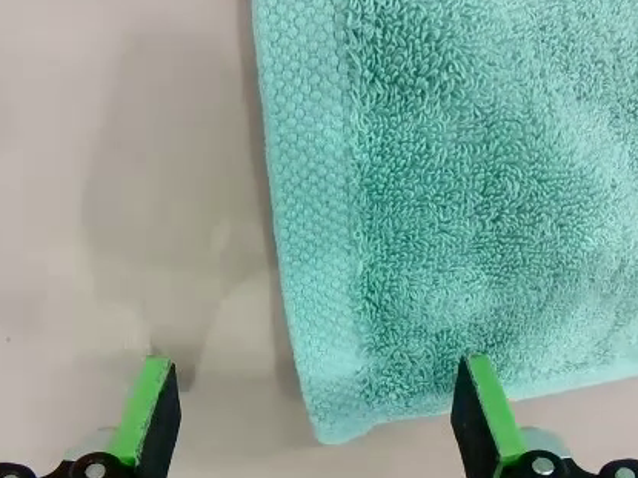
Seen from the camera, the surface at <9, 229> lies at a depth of 12.6 centimeters.
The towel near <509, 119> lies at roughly 12.5 centimeters from the camera.
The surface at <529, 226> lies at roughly 13.8 centimeters from the camera.
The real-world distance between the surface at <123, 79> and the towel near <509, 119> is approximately 8.9 centimeters.
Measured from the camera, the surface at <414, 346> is 15.0 centimeters away.
